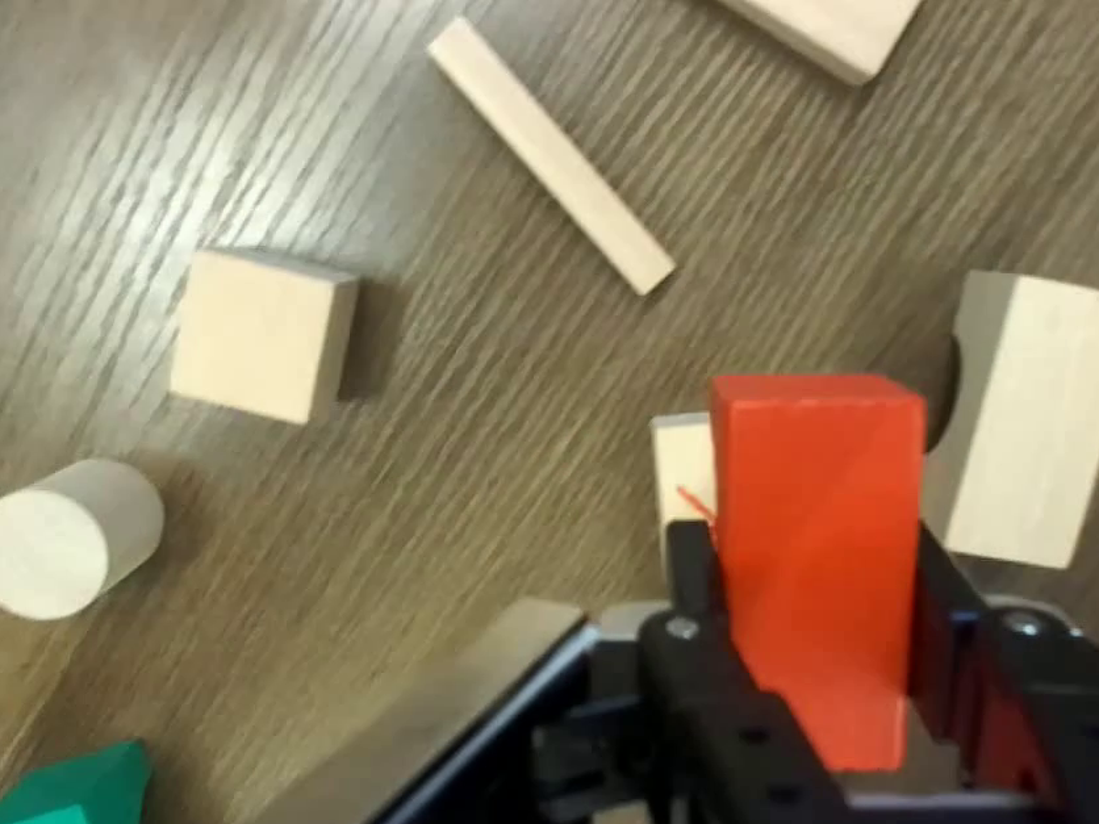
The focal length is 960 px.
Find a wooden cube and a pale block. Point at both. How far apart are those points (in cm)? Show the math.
Wooden cube: pixel (267, 304), depth ≈ 19.7 cm
Pale block: pixel (1049, 333), depth ≈ 20.6 cm
Difference across the image ≈ 16.3 cm
Depth difference = 20.6 - 19.7 = 0.9 cm
Distance = √(difference across the image² + depth difference²) = √(16.3² + 0.9²) = 16.3 cm
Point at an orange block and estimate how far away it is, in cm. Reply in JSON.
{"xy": [817, 431], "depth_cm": 14.9}
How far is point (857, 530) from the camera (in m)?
0.151
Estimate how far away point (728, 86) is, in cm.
22.0
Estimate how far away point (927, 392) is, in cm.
23.9
